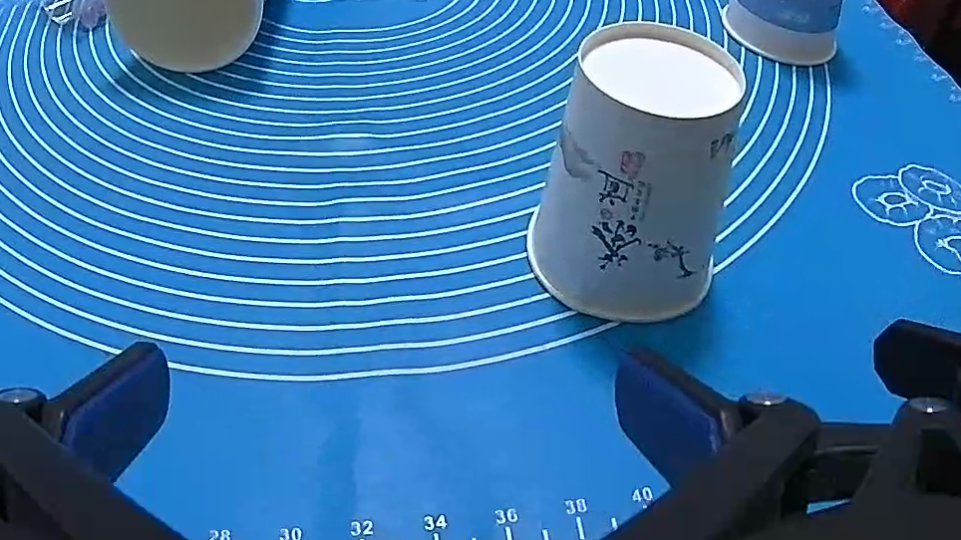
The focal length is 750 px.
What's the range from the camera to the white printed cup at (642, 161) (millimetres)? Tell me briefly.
Looking through the camera, the white printed cup at (642, 161) is about 200mm away.
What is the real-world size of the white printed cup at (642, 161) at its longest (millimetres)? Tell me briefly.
Taking its longest dimension, the white printed cup at (642, 161) measures about 97mm.
